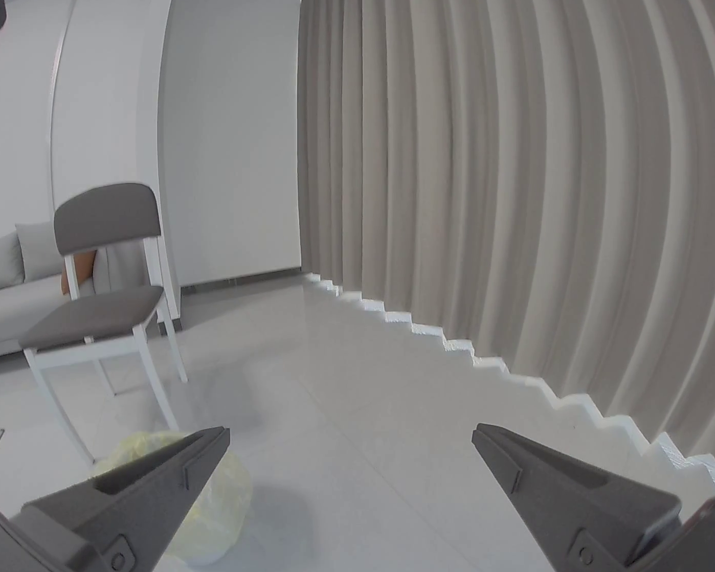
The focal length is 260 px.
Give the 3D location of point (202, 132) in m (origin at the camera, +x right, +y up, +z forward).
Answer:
(-1.207, 1.229, 1.731)

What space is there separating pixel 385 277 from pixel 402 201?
448mm

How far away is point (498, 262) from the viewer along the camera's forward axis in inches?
37.18

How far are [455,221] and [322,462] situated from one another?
3.326 ft

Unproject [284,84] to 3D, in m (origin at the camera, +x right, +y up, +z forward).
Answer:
(-0.626, 1.793, 1.977)

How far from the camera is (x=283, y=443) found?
0.644 metres

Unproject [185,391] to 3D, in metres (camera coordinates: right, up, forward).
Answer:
(-0.617, -0.376, 0.798)

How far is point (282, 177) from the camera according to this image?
87.19 inches

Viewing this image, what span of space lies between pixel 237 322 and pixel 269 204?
126.9 centimetres

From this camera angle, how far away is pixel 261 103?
1924mm

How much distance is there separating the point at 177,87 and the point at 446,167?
81.72 inches

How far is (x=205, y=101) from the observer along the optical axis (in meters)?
1.667

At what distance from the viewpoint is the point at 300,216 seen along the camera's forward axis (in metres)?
2.375

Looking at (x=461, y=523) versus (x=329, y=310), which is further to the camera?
(x=329, y=310)

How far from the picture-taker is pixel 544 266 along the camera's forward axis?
804mm

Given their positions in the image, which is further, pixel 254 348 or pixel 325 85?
pixel 325 85

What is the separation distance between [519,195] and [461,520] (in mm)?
1018

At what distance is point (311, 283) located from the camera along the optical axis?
1.999 meters

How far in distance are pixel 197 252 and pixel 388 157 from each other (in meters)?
1.659

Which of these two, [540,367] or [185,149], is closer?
[540,367]

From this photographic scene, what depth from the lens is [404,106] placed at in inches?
47.67

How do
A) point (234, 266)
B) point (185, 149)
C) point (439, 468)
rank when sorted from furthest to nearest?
point (234, 266), point (185, 149), point (439, 468)

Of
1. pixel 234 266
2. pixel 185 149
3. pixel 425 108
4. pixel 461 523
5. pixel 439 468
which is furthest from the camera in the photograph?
pixel 234 266
